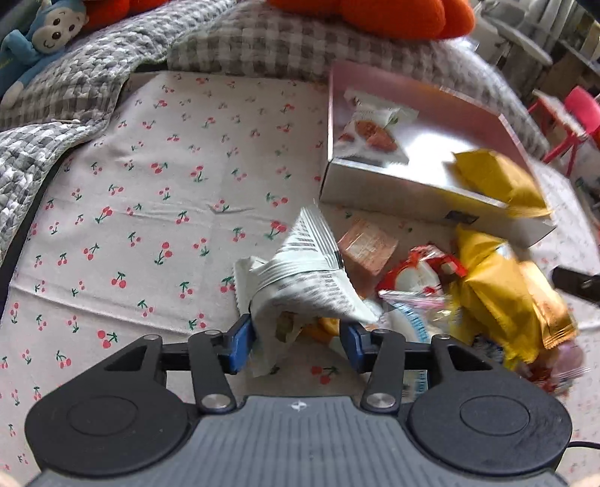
[INFO] camera-to-point [135, 221] distance: 18.9 cm.
[INFO] dist point [187, 91] to point [72, 370]: 30.3 cm.
[INFO] Distance (point [388, 301], point [262, 193]): 12.4 cm.
[INFO] point [187, 91] z distance from camera: 26.6 cm.
